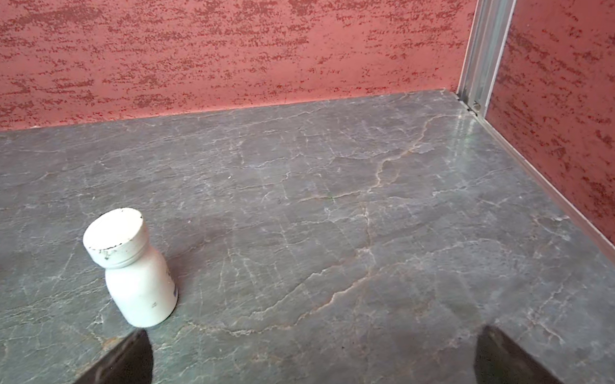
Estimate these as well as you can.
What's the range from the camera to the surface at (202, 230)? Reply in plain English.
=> I'd say 291 mm.
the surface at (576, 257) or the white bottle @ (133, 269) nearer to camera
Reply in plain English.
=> Pretty sure it's the white bottle @ (133, 269).
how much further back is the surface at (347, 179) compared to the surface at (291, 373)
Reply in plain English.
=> Estimated 123 mm.
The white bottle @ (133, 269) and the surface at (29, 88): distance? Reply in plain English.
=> Around 397 mm, point to point.
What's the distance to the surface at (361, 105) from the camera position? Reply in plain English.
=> About 434 mm from the camera.
